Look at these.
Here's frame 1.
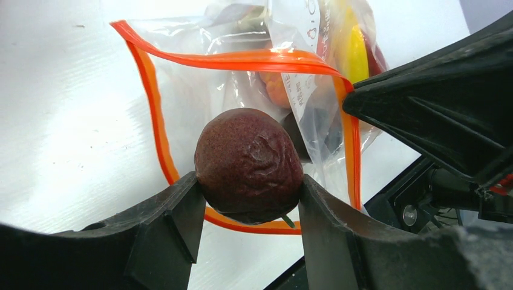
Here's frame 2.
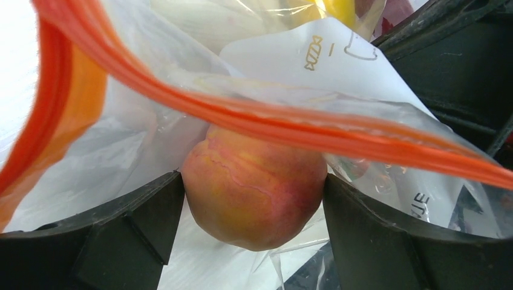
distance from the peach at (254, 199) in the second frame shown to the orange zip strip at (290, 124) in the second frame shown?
Approximately 38 mm.
